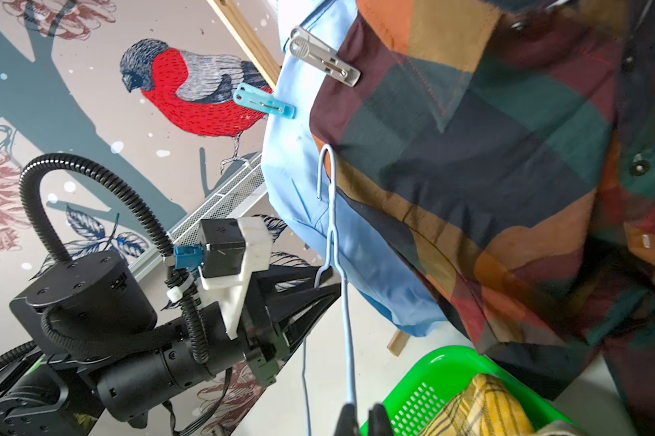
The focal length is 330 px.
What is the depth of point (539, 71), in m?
0.23
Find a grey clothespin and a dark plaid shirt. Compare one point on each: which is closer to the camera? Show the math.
Grey clothespin: at (307, 46), depth ≈ 22.6 cm
Dark plaid shirt: at (592, 170), depth ≈ 24.9 cm
Depths: 22.6 < 24.9
Closer to the camera: grey clothespin
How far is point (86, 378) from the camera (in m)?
0.25
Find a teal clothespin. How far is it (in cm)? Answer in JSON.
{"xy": [251, 98], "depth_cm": 31.2}
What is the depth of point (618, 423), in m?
0.36
